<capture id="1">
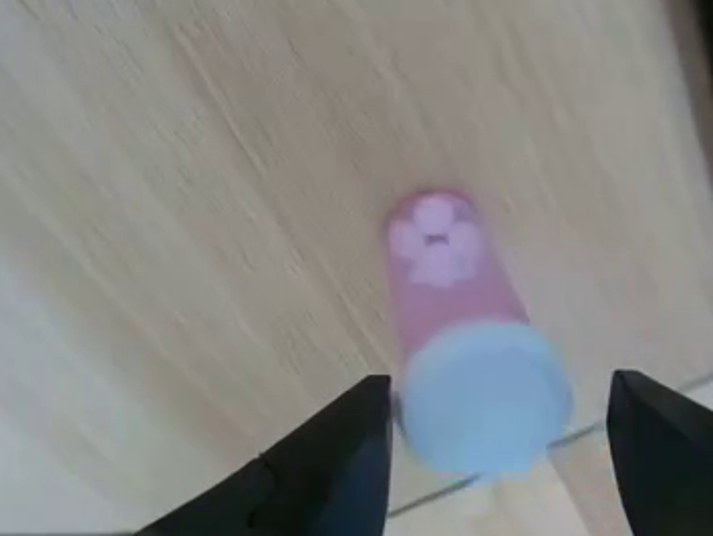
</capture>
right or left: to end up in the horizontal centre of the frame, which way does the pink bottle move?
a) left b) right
a
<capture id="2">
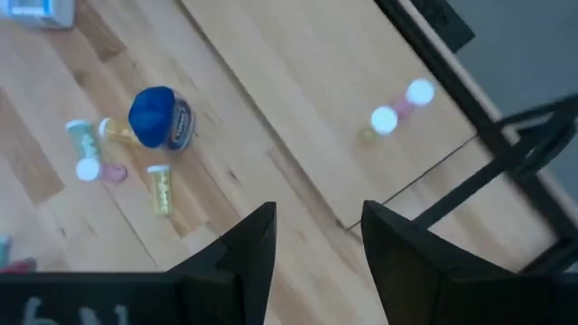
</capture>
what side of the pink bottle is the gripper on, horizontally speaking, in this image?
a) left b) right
b
